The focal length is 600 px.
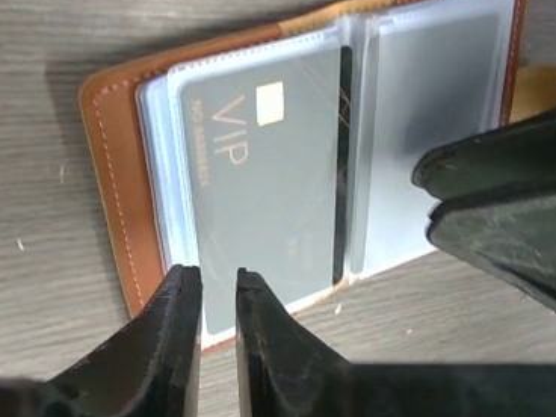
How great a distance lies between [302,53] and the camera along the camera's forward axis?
6.41 inches

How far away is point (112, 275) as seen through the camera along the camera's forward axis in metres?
0.174

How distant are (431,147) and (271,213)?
2.54 inches

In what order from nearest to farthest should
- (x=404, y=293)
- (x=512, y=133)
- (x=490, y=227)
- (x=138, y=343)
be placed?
(x=138, y=343), (x=490, y=227), (x=512, y=133), (x=404, y=293)

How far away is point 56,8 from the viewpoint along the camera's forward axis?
0.443 feet

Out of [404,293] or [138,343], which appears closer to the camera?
[138,343]

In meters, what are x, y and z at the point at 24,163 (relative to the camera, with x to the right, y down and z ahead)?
(-0.064, -0.011, 0.146)

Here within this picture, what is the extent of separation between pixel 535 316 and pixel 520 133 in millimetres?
171

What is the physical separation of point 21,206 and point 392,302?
0.518 feet

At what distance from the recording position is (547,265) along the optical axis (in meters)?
0.169

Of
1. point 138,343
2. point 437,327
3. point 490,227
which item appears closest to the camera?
point 138,343

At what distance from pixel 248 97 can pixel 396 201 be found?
75 mm

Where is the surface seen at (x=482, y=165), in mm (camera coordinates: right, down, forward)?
(64, -13, 190)

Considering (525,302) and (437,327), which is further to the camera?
(525,302)

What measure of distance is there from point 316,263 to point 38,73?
106 millimetres

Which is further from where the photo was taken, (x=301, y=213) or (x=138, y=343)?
(x=301, y=213)

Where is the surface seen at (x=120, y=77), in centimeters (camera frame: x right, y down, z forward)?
(-3.8, -3.2, 14.2)

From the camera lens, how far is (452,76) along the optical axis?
198 millimetres

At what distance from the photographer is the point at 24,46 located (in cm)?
13.5

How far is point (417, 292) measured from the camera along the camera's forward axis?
0.844 ft

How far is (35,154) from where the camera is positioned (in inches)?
5.78

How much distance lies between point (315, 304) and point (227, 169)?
0.084 meters

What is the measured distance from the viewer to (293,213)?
185 mm
